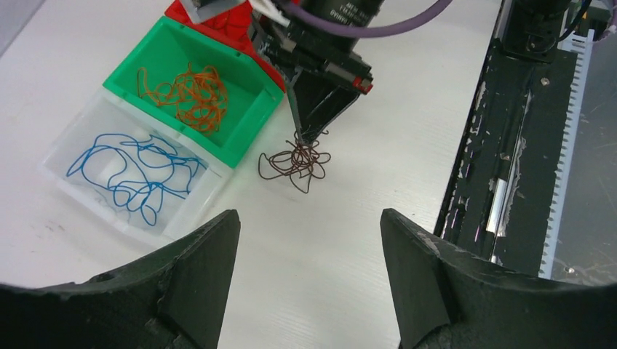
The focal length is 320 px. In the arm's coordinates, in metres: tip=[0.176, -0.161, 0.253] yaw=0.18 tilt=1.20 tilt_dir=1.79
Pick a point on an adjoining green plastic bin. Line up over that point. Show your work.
Adjoining green plastic bin: at (172, 46)
Going straight down, the gripper lands at: (331, 252)
Error right in the picture ≈ -0.207 m
Error up in the picture ≈ 0.269 m
Picture right, in the arm's axes = (cos(yaw), sin(yaw)) = (cos(0.18), sin(0.18)) = (0.984, 0.179)
Picture up, in the arm's axes = (-sin(yaw), cos(yaw)) = (-0.179, 0.984)
Move = error right × picture right + error up × picture up = -0.207 × (0.984, 0.179) + 0.269 × (-0.179, 0.984) = (-0.252, 0.228) m
Goal = tip + move = (0.176, -0.161) + (-0.252, 0.228) = (-0.076, 0.067) m
Distance to move = √((-0.252)² + 0.228²) = 0.340 m
Lined up to begin with (within 0.02 m)? 0.340 ≥ 0.02, so no
